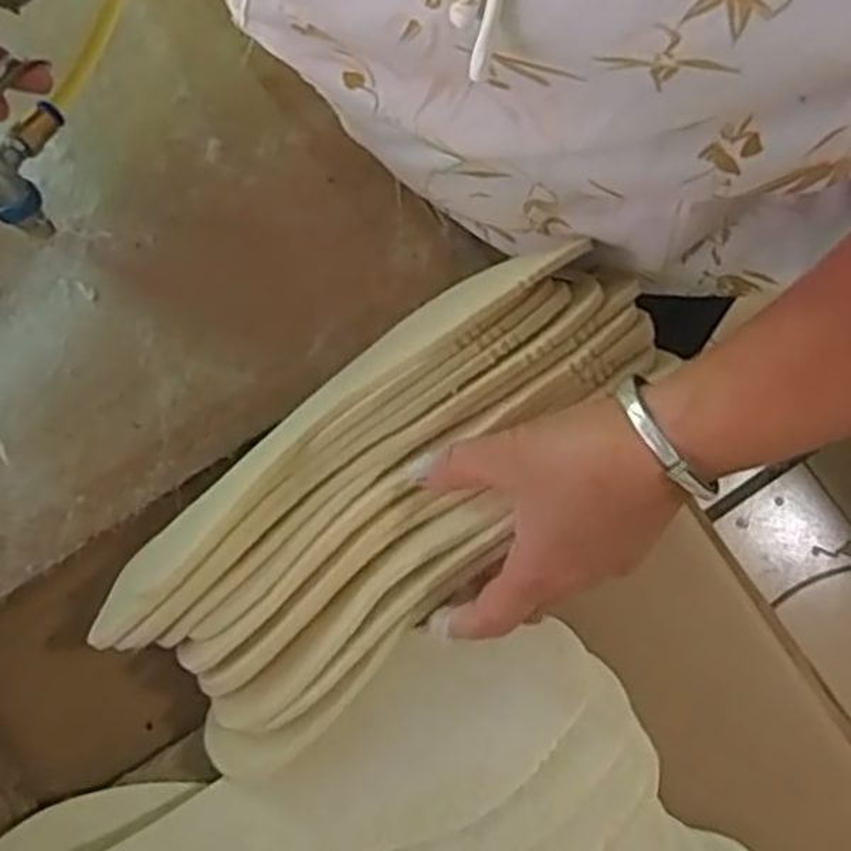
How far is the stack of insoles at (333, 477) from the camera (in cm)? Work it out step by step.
Edges: (206, 721), (638, 292)
Physical span ≈ 30.8 cm
Span in pixels = √((638 − 206)² + (721 − 292)²) = 609 px
Focal length ≈ 880 px
Depth = focal length × physical span ÷ span in pixels = 880 × 30.8 ÷ 609 = 44.5 cm
